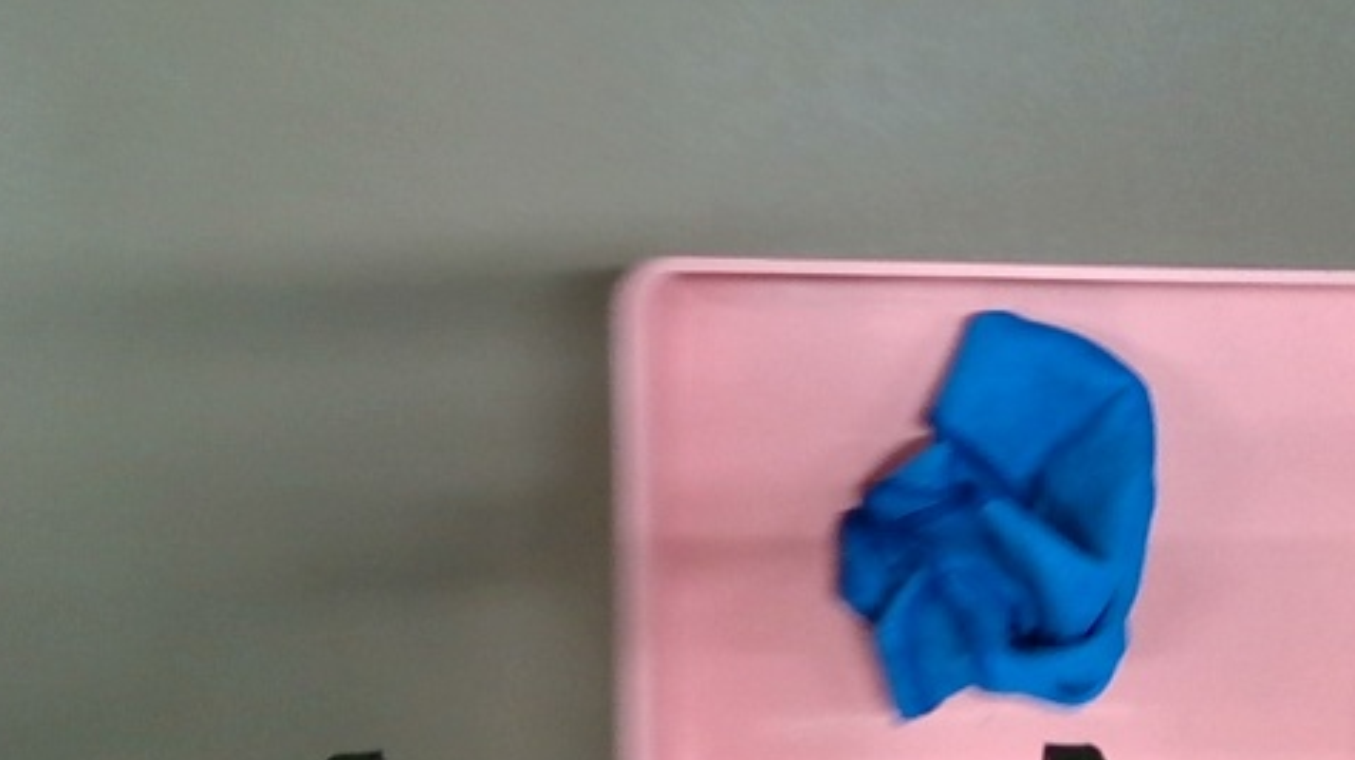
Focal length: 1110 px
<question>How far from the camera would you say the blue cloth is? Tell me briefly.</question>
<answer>Depth: 0.368 m.</answer>
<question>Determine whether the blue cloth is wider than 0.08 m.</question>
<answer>Yes.</answer>
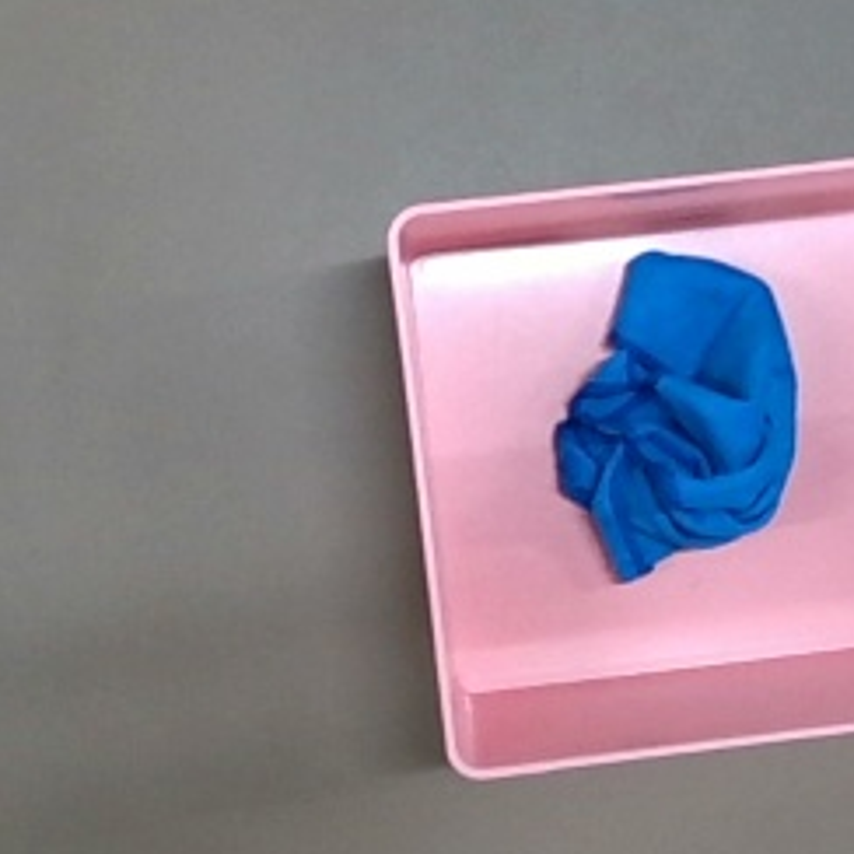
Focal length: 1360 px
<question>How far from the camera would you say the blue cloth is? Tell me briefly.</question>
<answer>Depth: 0.608 m.</answer>
